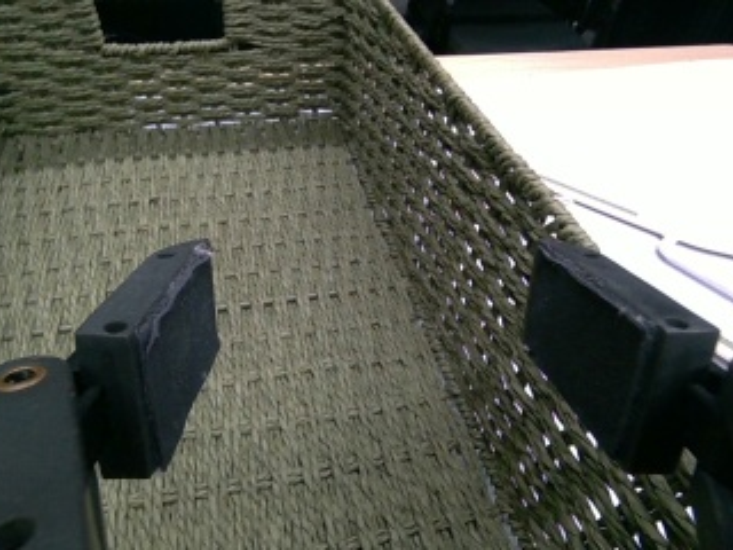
[INFO] viewer distance to pixel <296, 509>: 19.5cm.
[INFO] 3D distance between pixel <486, 431> and pixel <466, 370>: 2.8cm.
[INFO] range to pixel <466, 370>: 22.8cm.
